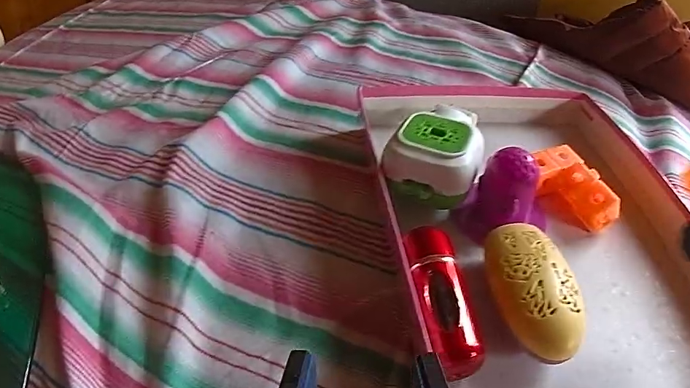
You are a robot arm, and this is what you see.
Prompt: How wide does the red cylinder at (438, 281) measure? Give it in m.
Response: 0.022 metres

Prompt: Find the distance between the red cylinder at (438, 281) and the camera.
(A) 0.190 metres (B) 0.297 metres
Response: (A)

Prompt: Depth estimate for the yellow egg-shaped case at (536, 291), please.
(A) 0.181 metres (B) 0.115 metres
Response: (A)

